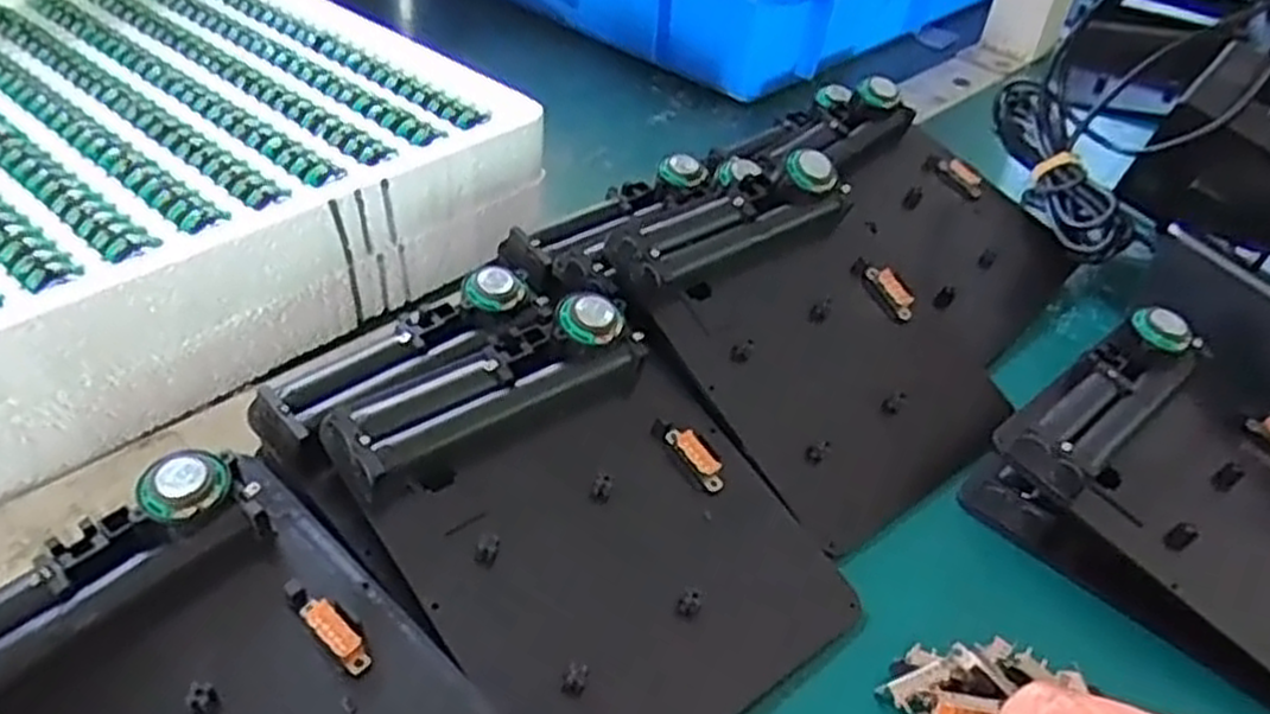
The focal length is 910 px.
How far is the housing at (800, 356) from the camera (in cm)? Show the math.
Opposite edges: (724, 421), (1000, 224)
Actual span: about 12.3 cm
Span in pixels = sqrt((1000 - 724)^2 + (421 - 224)^2) = 339 px
Distance from the camera = focal length * actual span / span in pixels = 910 * 12.3 / 339 = 33.0 cm
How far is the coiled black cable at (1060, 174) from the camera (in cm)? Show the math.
Opposite edges: (1004, 84), (1112, 257)
Actual span: about 9.8 cm
Span in pixels = sqrt((1112 - 1004)^2 + (257 - 84)^2) = 204 px
Distance from the camera = focal length * actual span / span in pixels = 910 * 9.8 / 204 = 43.7 cm
